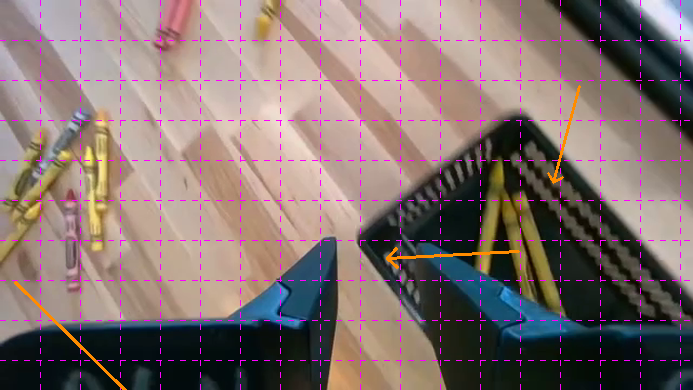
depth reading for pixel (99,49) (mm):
316
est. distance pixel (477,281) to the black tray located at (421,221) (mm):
163
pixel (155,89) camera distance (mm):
301
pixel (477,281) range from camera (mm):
78
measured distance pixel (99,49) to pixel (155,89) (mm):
75
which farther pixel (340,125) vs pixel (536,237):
pixel (340,125)
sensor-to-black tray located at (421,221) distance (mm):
240
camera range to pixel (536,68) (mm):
229
